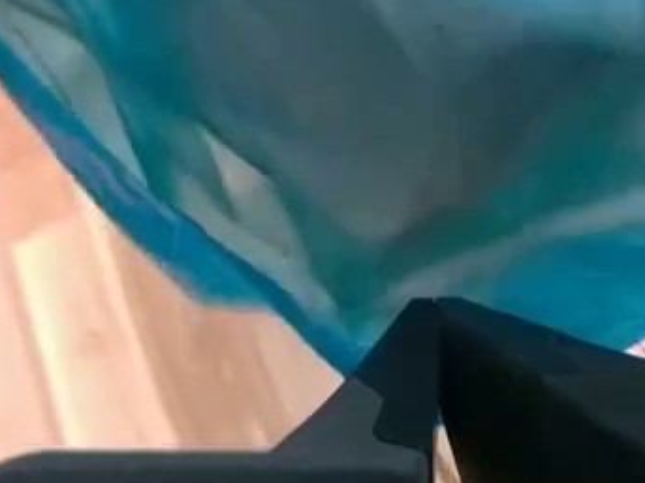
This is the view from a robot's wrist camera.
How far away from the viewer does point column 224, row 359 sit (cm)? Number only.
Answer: 30.2
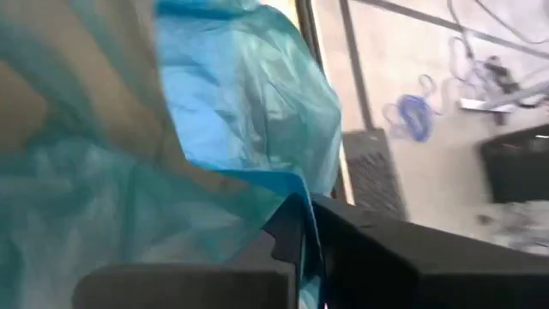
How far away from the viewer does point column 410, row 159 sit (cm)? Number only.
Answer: 174.3
